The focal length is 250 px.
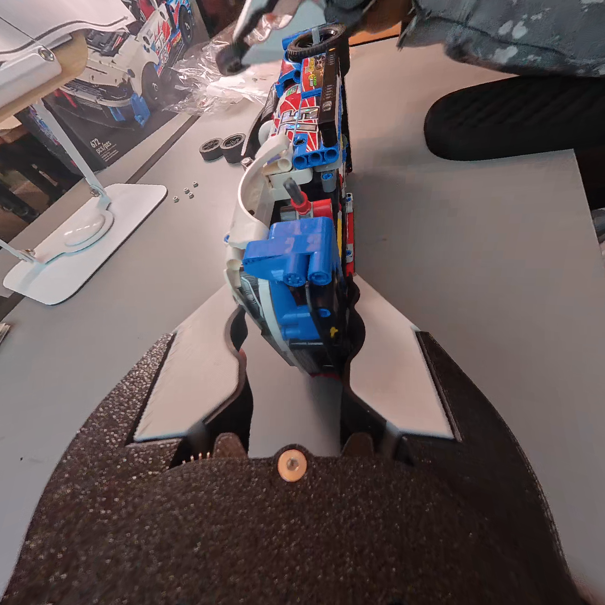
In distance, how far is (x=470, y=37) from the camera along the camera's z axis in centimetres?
26.1

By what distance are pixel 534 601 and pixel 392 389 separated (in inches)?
1.61

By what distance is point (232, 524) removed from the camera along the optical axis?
44 mm

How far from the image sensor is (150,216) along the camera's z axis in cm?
36.7

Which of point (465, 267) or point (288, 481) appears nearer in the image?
point (288, 481)

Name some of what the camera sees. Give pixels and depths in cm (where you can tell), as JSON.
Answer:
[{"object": "clear plastic bag", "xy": [209, 82]}, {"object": "grey table", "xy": [458, 262], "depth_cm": 20.5}, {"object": "brick-built toy race car", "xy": [304, 183]}]

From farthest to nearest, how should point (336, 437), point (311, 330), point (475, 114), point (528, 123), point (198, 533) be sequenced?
point (475, 114) → point (528, 123) → point (336, 437) → point (311, 330) → point (198, 533)

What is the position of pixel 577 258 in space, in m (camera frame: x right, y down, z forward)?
(0.198, -0.032, 0.182)

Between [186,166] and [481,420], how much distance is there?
19.75 inches

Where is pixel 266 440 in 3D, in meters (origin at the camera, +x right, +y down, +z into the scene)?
(-0.024, 0.092, 0.169)

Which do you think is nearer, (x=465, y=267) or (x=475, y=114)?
(x=465, y=267)

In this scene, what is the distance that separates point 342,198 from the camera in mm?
186

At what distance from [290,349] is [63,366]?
269 millimetres

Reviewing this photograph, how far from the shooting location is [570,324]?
16.1 cm

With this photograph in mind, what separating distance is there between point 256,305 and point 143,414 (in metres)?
0.054

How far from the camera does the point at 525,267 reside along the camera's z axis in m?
0.188

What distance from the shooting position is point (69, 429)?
8.23 inches

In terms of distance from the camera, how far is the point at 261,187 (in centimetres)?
11.7
